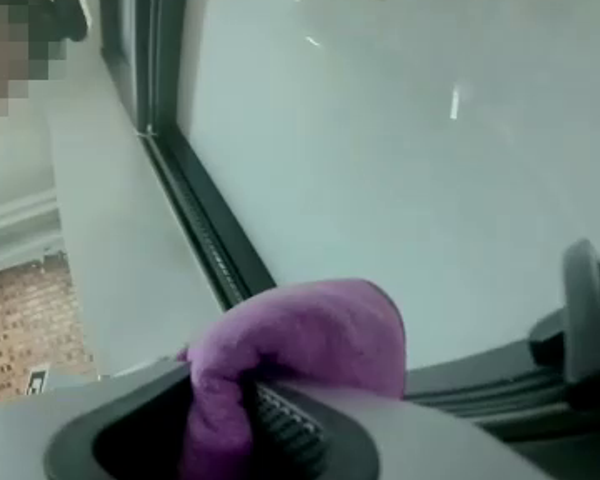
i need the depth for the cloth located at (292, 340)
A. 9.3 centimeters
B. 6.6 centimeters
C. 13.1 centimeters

A.

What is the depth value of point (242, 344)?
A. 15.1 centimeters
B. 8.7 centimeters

B.

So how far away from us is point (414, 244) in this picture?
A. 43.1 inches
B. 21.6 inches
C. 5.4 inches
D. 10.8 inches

D.

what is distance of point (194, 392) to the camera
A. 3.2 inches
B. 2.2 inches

A.

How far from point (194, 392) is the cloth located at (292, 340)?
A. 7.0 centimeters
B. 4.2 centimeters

B.

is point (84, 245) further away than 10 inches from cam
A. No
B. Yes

B.

